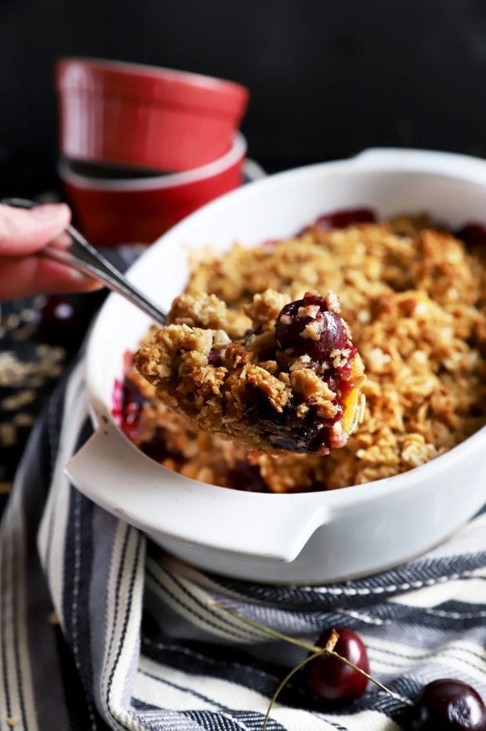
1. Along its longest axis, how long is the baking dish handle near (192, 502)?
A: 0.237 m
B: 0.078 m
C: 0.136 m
B
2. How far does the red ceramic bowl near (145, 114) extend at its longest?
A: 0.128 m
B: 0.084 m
B
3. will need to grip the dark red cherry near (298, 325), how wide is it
0.023 m
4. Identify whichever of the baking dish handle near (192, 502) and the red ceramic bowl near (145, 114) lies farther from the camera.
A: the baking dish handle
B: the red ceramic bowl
B
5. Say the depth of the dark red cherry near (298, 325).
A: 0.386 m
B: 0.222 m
A
